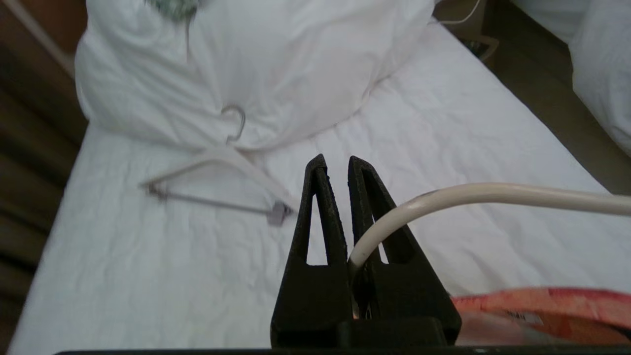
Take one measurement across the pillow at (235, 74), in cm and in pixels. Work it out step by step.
Physical size ≈ 87.2 cm
Opposite edges: (76, 74), (388, 74)
Size in the image = 388 - 76 = 312 px
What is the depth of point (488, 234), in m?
0.532
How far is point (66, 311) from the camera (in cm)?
64.3
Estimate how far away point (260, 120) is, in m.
0.743
